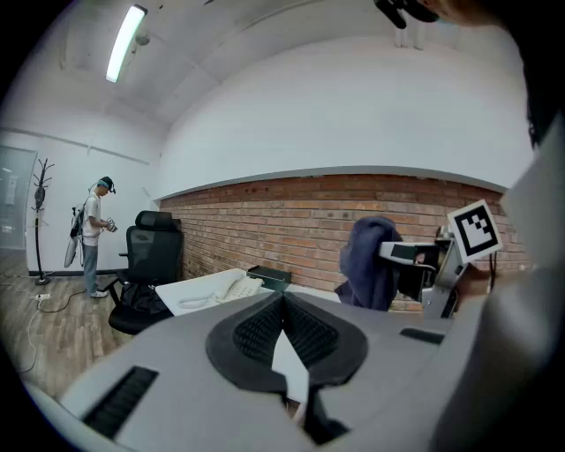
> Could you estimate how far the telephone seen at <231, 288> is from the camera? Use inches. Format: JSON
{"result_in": 22.4}
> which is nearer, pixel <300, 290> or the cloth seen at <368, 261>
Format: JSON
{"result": "cloth seen at <368, 261>"}
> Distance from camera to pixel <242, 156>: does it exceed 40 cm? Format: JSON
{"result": true}
